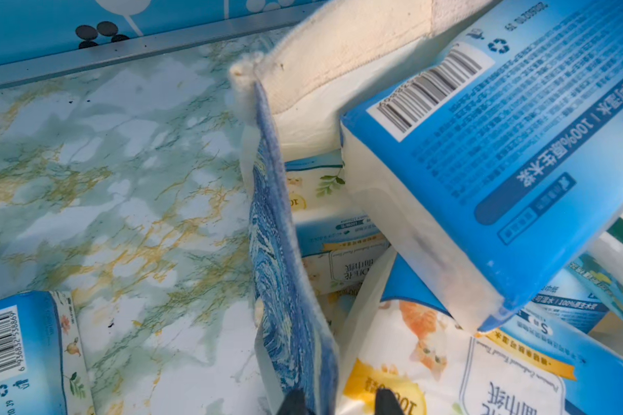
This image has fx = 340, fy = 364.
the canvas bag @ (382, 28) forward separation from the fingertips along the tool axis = 0.077 m
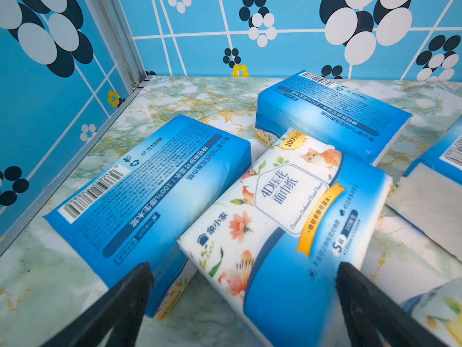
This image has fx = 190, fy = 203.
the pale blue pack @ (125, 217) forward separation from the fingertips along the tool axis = 0.034 m
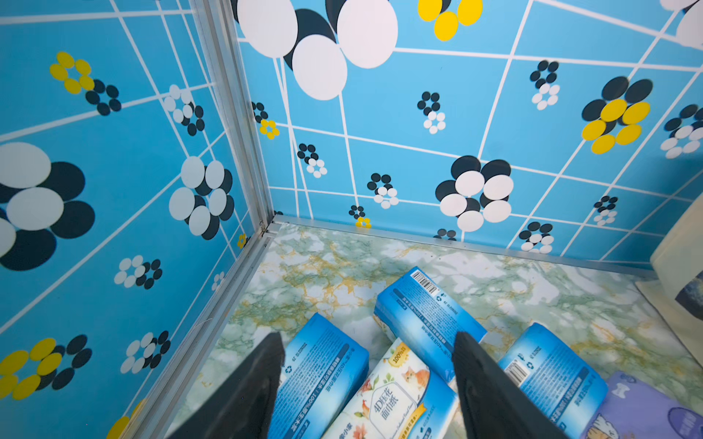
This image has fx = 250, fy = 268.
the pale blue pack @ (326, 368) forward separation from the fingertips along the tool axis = 0.112 m
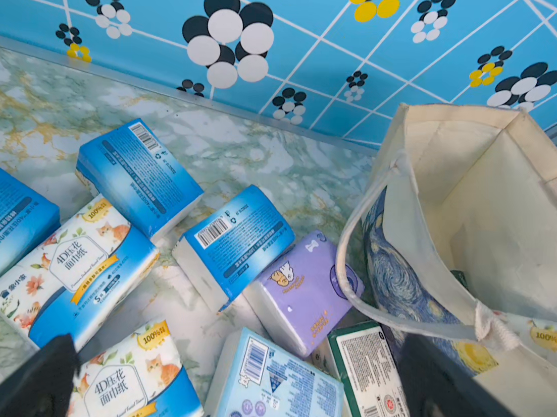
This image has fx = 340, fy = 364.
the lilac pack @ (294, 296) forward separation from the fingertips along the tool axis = 0.241 m
